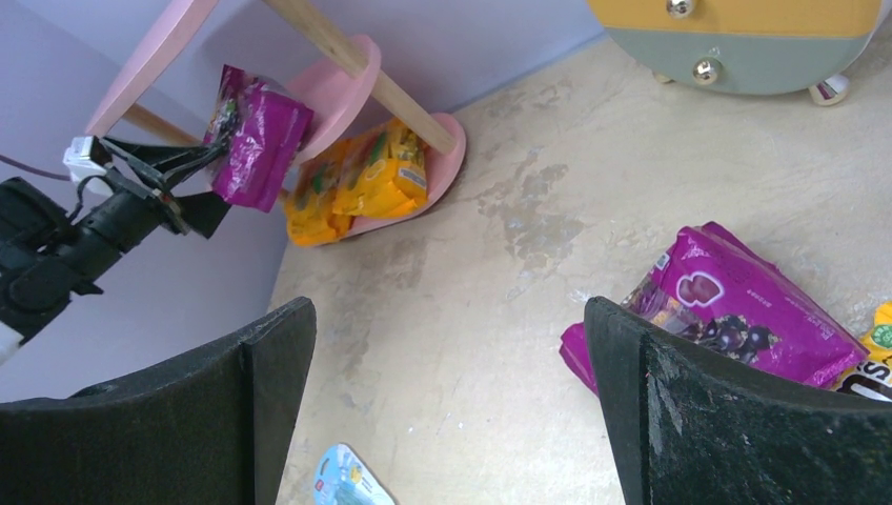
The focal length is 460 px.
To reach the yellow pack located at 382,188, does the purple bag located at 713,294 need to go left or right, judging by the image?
Left
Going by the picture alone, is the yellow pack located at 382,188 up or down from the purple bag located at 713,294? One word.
Up
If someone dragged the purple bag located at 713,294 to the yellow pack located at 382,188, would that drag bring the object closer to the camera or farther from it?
Farther
